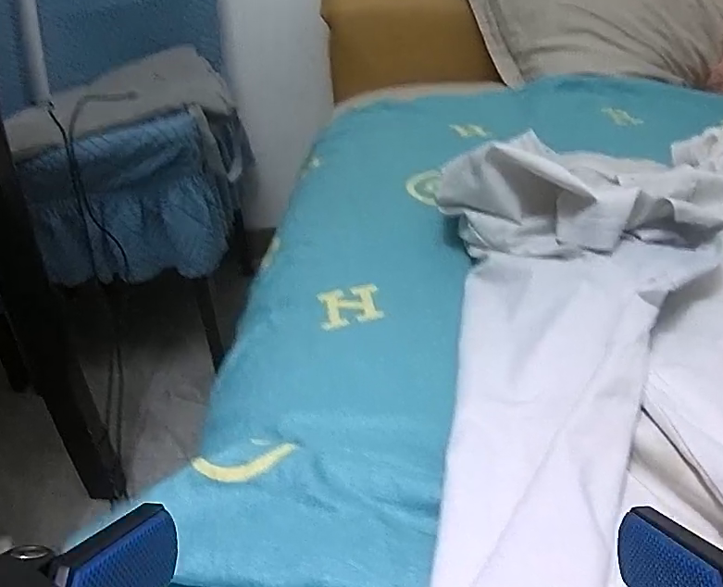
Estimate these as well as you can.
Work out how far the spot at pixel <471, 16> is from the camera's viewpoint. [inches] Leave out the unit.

40.7

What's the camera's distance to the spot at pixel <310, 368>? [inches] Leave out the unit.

16.7

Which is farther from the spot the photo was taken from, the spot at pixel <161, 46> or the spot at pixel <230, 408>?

spot at pixel <161, 46>

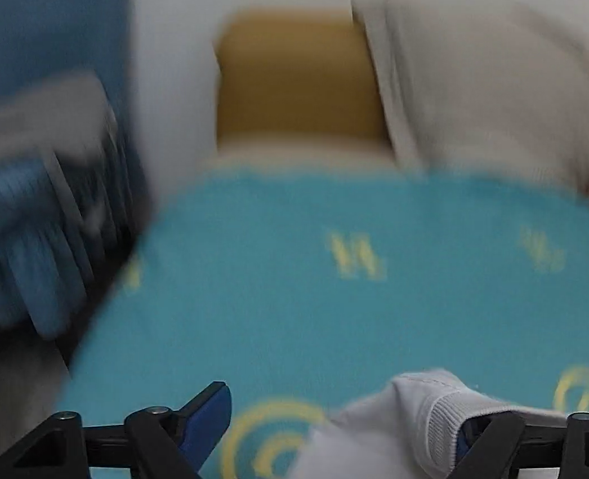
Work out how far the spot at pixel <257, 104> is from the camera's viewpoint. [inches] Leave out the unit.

22.8

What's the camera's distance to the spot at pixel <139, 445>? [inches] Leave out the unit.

3.1

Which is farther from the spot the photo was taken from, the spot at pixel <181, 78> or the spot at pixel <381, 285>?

spot at pixel <181, 78>

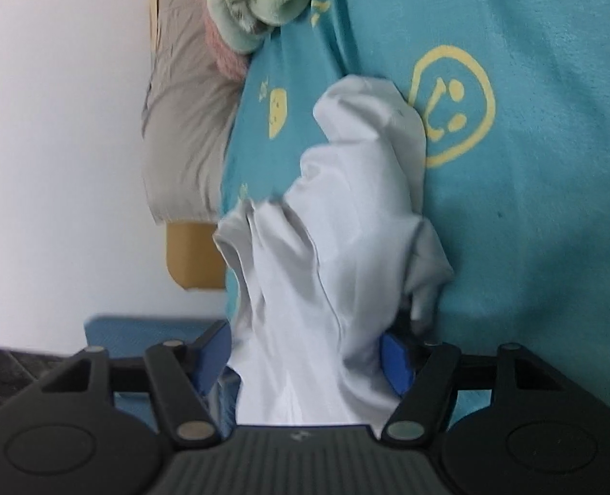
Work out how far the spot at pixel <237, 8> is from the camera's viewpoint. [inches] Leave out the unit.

14.8

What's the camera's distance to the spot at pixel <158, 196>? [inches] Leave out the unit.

34.1

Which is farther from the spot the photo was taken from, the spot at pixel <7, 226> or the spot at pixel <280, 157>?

spot at pixel <7, 226>

